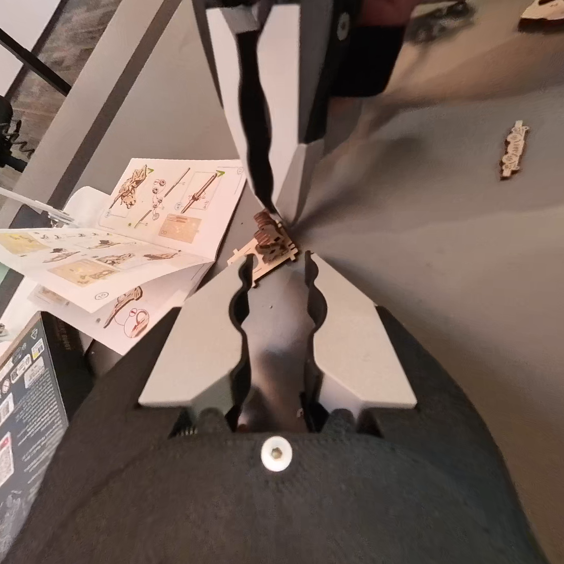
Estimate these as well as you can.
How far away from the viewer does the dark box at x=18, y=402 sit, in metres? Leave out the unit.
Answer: 0.194
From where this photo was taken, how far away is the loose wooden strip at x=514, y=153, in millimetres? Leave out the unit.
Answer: 128
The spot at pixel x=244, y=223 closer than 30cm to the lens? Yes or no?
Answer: yes
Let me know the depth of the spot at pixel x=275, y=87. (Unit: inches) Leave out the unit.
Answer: 4.0
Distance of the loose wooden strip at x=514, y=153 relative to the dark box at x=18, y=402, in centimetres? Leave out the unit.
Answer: 37.1
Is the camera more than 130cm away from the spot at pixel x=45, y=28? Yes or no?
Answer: yes
